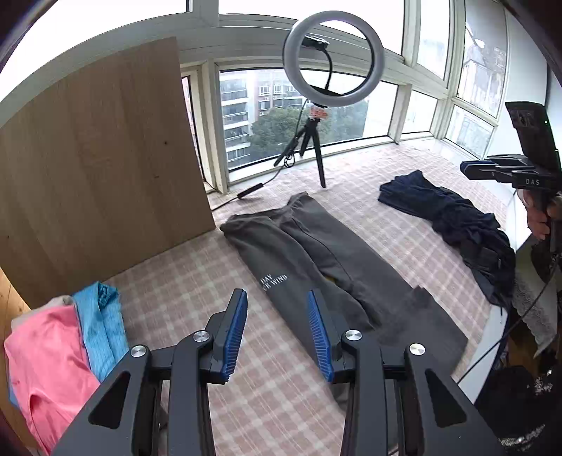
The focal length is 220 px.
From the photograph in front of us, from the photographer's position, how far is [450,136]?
111.6cm

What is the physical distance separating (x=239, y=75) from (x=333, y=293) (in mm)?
519

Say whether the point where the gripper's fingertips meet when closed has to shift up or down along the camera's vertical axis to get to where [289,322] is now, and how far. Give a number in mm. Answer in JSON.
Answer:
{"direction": "down", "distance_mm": 95}

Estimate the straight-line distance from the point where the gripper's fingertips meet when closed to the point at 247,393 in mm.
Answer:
227

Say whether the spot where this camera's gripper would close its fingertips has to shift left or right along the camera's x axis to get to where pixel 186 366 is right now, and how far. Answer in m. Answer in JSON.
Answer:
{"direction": "left", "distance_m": 0.031}

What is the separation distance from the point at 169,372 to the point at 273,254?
331mm

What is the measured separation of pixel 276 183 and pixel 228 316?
1.727 feet

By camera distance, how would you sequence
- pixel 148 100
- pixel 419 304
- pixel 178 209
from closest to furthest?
1. pixel 148 100
2. pixel 419 304
3. pixel 178 209

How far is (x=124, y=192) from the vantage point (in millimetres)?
315

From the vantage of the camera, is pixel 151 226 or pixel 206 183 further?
pixel 206 183

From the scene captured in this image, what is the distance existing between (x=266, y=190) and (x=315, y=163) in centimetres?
22.4

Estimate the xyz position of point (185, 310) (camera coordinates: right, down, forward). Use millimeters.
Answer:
(-158, 124, 334)

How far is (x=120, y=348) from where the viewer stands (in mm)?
200

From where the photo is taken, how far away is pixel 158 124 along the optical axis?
294 mm

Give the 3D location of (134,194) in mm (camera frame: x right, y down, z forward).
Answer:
(-262, -81, 327)

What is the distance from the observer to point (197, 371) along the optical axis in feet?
0.19

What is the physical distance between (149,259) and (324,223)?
1.243ft

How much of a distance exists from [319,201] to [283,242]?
0.19m

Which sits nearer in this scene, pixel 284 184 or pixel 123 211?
pixel 123 211

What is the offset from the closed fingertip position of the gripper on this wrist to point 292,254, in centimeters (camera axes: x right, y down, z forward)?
(2.6, -0.6, 25.6)

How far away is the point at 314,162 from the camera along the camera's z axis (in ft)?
2.23

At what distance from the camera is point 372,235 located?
461 mm

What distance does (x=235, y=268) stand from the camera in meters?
0.40

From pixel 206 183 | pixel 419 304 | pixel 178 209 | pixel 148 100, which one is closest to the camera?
pixel 148 100

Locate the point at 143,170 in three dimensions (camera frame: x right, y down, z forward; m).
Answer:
(-0.239, -0.121, 0.318)

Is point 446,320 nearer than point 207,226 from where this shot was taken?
Yes

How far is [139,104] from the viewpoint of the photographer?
25.4cm
